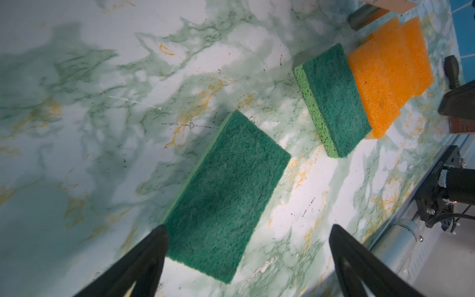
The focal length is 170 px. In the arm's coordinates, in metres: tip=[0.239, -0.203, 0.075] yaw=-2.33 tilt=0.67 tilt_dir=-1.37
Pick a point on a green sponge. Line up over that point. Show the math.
Green sponge: at (211, 218)
Spot straight below the gripper: (222, 207)
Error right in the image: about -0.009 m
Error up in the image: about -0.007 m
Image right, in the arm's axes = (cos(yaw), sin(yaw)) = (cos(-2.33), sin(-2.33)) = (-0.688, -0.725)
Image up, in the arm's axes = (-sin(yaw), cos(yaw)) = (0.725, -0.688)
Move = error right * image right + error up * image up = -0.009 * (-0.688, -0.725) + (-0.007) * (0.725, -0.688) = (0.001, 0.011) m
Goal = tip + move = (0.239, -0.203) + (0.001, 0.011) = (0.240, -0.192) m
Distance to move = sqrt(0.001^2 + 0.011^2) = 0.011 m
Lined up before moving (within 0.02 m)? 0.011 < 0.02, so yes
